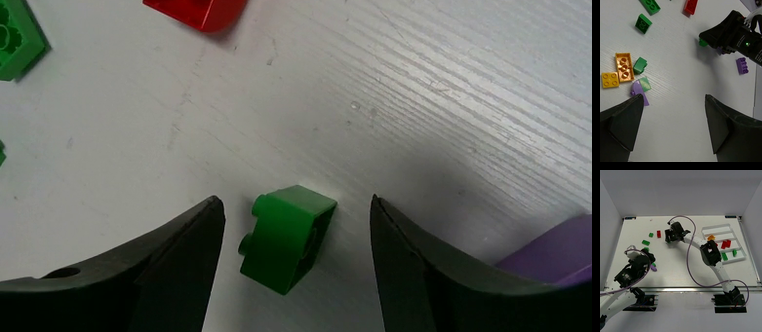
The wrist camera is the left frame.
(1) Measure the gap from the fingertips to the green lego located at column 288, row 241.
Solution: Estimated at 2.1 centimetres.
